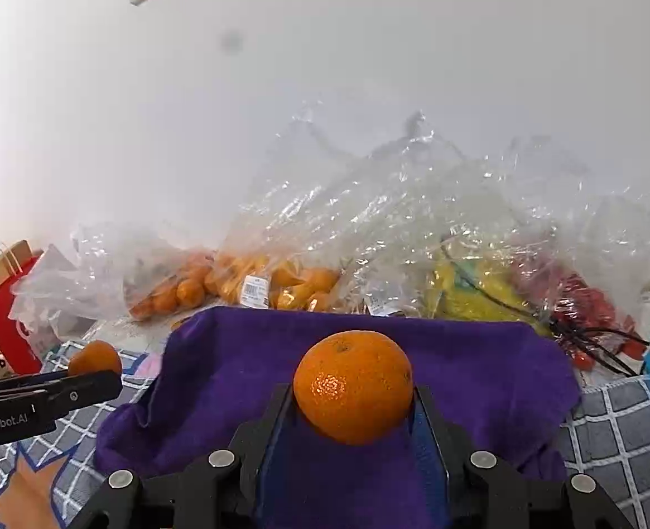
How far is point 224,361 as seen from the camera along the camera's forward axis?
1.115 feet

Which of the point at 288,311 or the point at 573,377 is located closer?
the point at 573,377

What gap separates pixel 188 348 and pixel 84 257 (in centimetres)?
18.4

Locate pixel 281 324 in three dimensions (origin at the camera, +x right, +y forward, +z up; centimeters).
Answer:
(-4.4, 34.0, -6.0)

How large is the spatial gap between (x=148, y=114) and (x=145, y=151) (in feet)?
0.205

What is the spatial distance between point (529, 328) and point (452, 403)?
0.302 feet

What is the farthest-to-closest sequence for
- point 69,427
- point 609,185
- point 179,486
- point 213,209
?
point 213,209
point 609,185
point 69,427
point 179,486

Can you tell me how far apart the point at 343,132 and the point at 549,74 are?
25.8 cm

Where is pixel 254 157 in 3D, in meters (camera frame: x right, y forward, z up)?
(-0.095, 0.441, 0.144)

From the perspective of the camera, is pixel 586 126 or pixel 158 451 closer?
pixel 158 451

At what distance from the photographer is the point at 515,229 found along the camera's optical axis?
0.255m

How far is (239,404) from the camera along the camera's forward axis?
285mm

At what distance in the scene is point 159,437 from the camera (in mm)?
255

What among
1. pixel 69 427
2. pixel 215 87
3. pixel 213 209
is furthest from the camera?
pixel 213 209

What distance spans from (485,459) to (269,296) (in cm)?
33.4

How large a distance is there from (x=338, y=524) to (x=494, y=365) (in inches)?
6.97

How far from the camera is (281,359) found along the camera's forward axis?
0.327 metres

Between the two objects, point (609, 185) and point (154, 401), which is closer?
point (154, 401)

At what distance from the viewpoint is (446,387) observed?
0.258 metres

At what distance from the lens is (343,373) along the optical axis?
0.340 feet

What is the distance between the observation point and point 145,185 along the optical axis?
20.16 inches

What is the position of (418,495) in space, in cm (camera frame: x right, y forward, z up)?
(6.0, 18.2, -14.9)

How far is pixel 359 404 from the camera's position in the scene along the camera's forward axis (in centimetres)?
9.9
